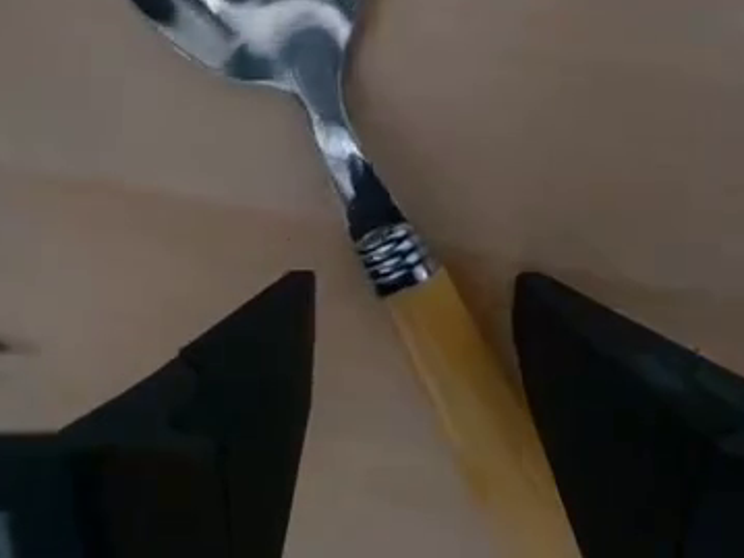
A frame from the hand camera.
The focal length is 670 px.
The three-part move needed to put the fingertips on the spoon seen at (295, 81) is 0.8 inches left, 1.3 inches up and 0.7 inches forward.
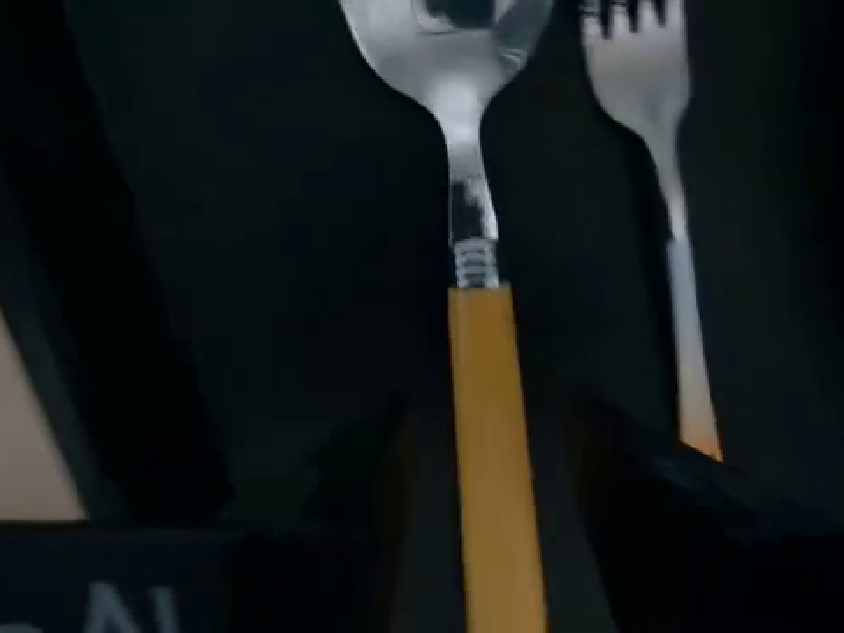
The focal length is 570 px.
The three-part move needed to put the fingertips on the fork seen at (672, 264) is 1.6 inches right, 1.0 inches up and 1.1 inches forward.
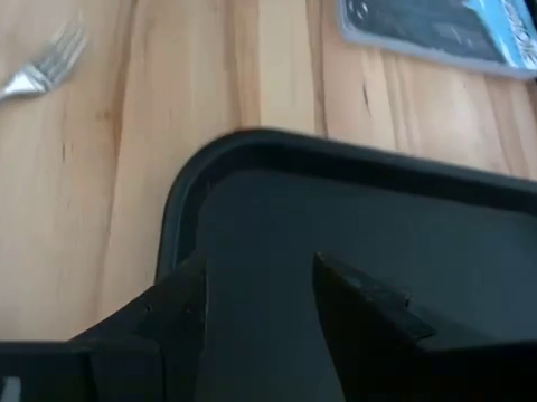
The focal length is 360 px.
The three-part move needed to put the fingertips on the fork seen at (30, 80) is 5.3 inches left, 1.9 inches up and 5.4 inches forward.
